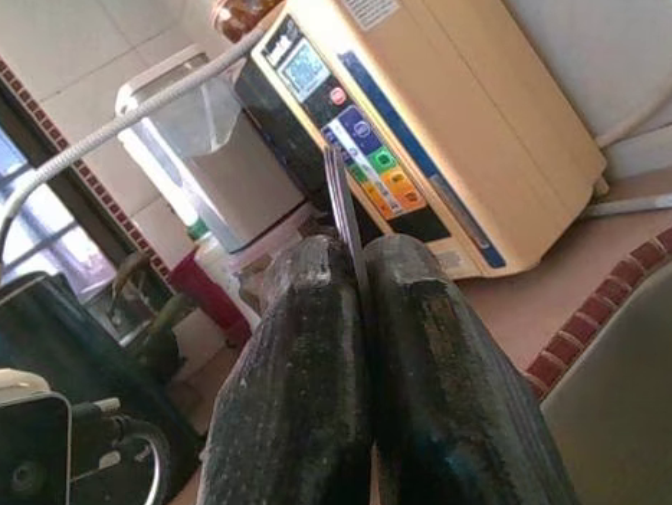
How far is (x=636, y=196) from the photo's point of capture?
46.0 centimetres

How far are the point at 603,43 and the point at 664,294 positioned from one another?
0.202 meters

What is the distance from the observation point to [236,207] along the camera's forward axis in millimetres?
603

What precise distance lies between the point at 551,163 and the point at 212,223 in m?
0.361

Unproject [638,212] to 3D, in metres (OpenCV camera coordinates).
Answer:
(0.233, -0.031, 0.440)

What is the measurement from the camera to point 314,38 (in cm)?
43.0

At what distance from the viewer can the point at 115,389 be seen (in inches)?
22.82

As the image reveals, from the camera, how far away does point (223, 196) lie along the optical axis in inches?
23.66

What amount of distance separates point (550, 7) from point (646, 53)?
8.5 cm

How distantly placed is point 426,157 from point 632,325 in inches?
7.12

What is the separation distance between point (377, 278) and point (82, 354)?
568 millimetres

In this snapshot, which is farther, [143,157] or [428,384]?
[143,157]

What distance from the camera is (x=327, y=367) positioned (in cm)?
6.3

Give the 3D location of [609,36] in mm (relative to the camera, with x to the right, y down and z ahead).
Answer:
(213, -168, 438)

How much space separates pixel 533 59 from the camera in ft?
1.561

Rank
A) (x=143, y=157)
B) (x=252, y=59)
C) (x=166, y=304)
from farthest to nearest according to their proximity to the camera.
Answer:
(x=166, y=304) > (x=143, y=157) > (x=252, y=59)

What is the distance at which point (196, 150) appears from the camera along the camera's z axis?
603mm

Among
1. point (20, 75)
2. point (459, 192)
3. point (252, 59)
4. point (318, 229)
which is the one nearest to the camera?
point (459, 192)

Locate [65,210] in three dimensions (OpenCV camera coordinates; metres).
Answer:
(-0.483, -0.075, 1.014)

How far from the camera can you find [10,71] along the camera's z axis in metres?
0.945

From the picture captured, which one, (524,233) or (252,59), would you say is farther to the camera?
(252,59)

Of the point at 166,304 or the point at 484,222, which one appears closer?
the point at 484,222

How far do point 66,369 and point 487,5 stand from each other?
511 millimetres
